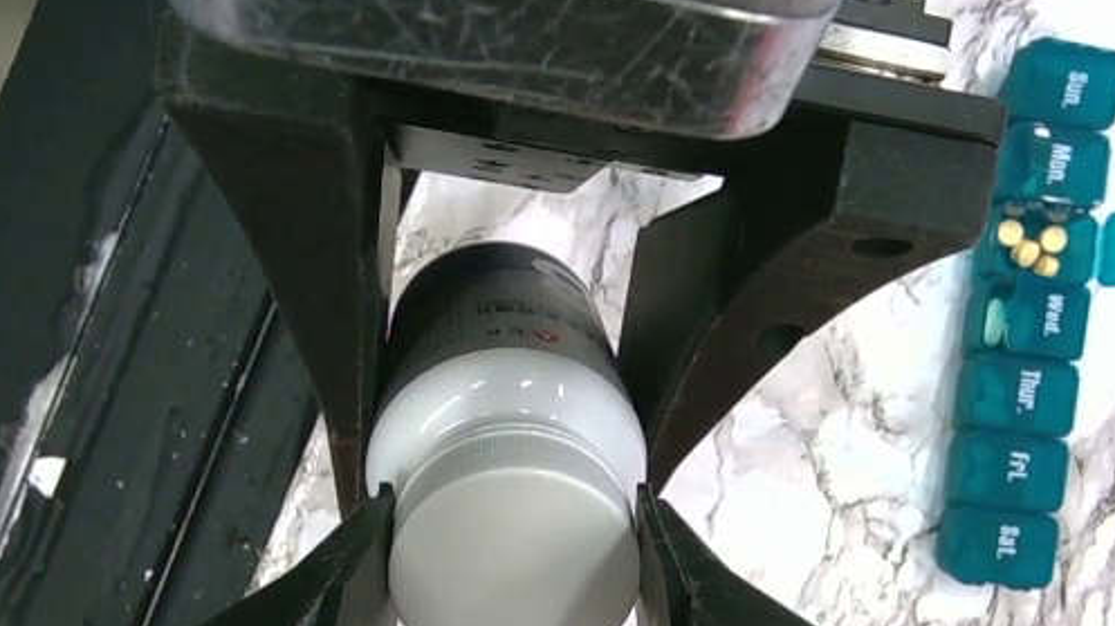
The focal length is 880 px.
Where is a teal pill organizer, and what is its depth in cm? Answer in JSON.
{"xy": [986, 546], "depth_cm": 32.6}
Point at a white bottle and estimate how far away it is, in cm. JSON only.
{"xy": [508, 440], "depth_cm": 13.3}
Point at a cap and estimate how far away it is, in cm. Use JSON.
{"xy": [512, 548], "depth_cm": 13.1}
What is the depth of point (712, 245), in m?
0.147
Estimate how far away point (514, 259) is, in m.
0.188
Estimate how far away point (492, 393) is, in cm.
14.5
